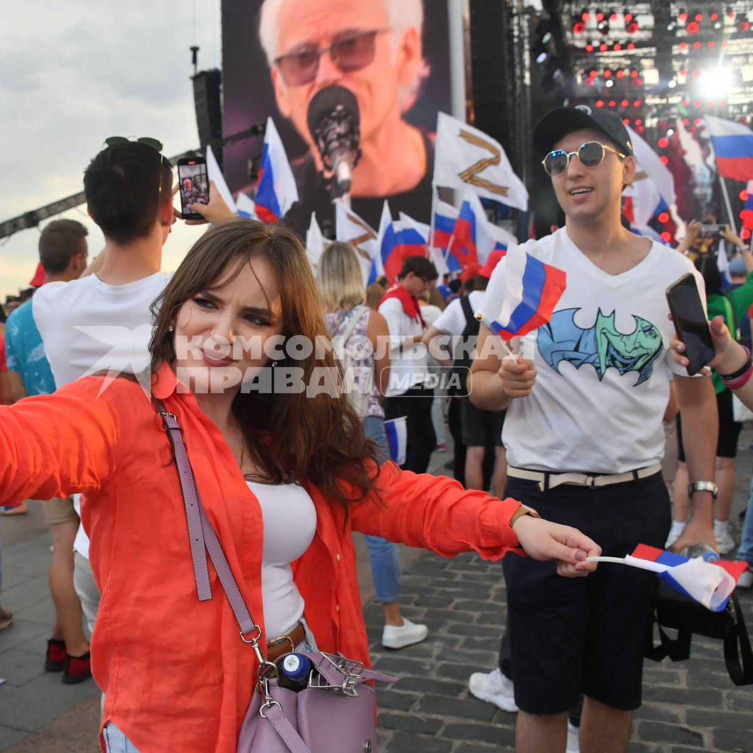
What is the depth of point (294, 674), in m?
1.651
